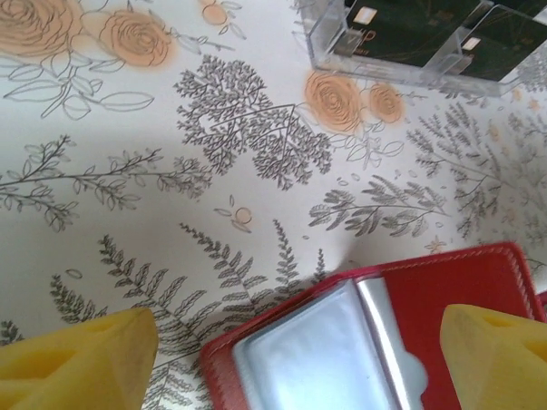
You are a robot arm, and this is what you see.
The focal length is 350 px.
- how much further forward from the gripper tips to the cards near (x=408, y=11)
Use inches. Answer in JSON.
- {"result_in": 6.0}
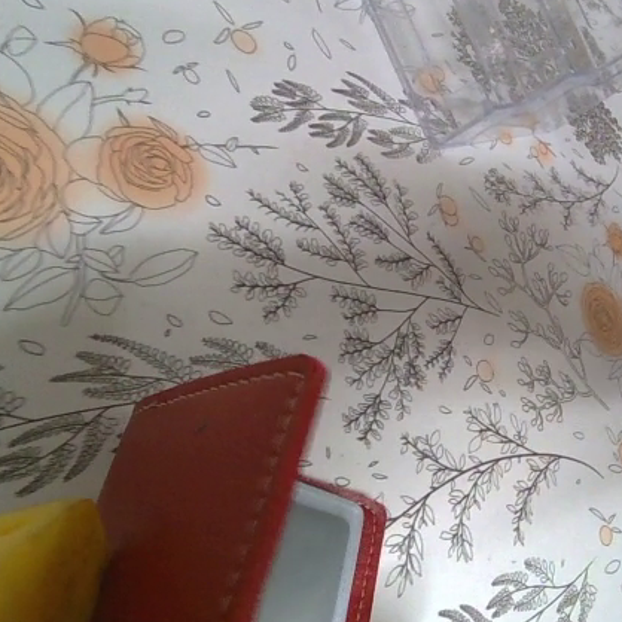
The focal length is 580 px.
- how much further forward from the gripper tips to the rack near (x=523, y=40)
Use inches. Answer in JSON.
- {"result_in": 11.1}
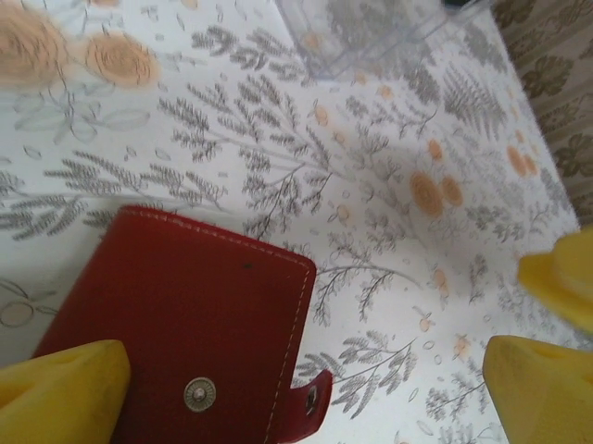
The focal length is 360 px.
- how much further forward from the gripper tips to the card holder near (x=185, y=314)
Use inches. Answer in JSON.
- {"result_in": 0.7}
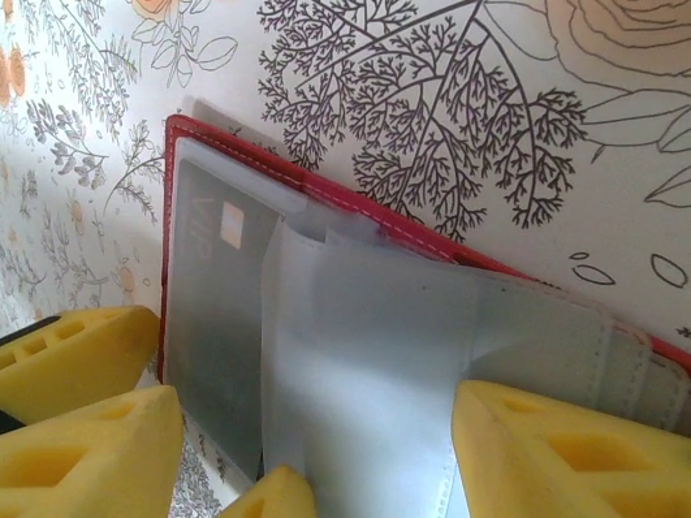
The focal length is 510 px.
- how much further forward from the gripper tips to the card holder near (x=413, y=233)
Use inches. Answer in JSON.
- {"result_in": 0.8}
